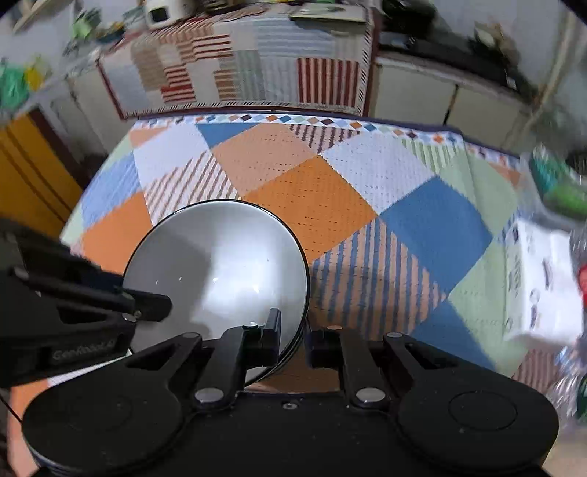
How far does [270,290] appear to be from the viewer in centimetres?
16.3

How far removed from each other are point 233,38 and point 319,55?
1.141 feet

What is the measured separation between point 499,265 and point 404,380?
29.1 cm

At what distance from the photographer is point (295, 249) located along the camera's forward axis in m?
0.143

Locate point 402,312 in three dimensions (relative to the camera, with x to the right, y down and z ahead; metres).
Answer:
(0.111, 0.056, 0.249)

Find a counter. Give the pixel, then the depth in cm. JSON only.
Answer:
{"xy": [239, 66], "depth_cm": 93.2}

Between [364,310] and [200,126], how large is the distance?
1.288ft

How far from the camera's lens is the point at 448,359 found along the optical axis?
0.068 metres

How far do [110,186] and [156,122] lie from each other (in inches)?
6.55

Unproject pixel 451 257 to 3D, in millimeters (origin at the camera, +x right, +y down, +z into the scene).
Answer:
(182, 2, 269)

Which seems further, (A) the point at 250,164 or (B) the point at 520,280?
(A) the point at 250,164

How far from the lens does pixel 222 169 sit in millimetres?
359

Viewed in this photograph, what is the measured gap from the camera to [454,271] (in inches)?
10.28

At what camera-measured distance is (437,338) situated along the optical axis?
0.232m

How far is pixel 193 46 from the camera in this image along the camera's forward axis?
2.784 ft

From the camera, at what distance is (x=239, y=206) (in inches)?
6.09

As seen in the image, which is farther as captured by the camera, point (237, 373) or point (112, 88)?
point (112, 88)

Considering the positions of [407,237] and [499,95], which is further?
[499,95]
